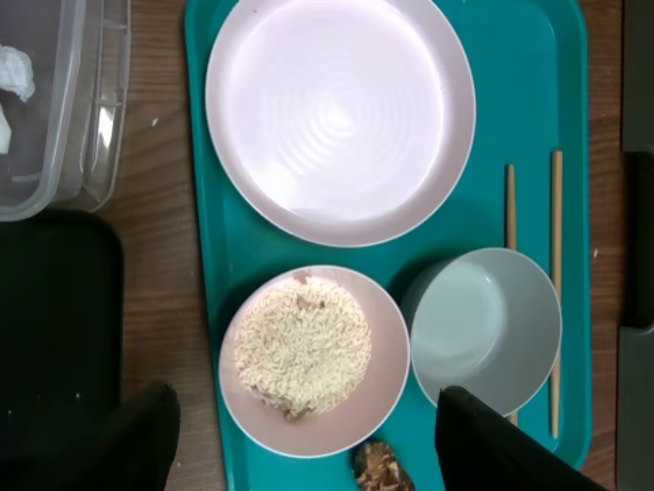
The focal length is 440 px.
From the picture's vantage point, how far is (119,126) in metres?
0.270

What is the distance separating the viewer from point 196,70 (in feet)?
0.898

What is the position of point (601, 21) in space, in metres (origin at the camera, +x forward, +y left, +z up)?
(0.377, -0.229, 0.187)

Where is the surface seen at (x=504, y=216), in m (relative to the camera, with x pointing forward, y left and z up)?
(0.359, -0.142, 0.023)

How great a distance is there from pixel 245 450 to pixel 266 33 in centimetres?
28.2

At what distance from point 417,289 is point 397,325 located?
38 mm

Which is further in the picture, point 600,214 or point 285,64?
point 600,214

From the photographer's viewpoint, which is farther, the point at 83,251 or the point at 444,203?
the point at 444,203

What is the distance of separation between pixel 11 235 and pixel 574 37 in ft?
1.398

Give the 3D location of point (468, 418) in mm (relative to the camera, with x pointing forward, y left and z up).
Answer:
(79, -25, -31)

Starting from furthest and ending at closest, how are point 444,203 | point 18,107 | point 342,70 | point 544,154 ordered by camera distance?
point 544,154 → point 444,203 → point 342,70 → point 18,107

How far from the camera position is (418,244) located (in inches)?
13.28

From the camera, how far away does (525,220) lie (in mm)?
365

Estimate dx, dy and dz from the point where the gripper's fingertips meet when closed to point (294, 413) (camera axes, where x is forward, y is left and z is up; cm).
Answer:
(20.4, 1.7, -8.0)

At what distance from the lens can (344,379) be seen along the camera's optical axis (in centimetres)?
30.7

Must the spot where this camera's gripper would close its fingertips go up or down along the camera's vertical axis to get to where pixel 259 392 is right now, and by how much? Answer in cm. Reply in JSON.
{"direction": "down", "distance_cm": 6.5}

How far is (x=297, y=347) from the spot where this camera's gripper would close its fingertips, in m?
0.206

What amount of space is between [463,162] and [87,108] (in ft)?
0.827

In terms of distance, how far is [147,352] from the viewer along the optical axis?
28.5 cm

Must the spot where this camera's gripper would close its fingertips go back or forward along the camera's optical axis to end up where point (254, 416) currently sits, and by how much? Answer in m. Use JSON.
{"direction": "forward", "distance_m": 0.183}

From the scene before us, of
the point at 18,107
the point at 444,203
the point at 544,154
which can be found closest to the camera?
the point at 18,107

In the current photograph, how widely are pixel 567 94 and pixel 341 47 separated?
0.193 metres

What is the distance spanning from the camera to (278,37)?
0.946 feet

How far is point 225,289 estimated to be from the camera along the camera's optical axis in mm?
295

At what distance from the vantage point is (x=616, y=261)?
1.304 ft

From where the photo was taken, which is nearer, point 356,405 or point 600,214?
point 356,405

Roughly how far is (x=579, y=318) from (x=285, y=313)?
0.250 meters
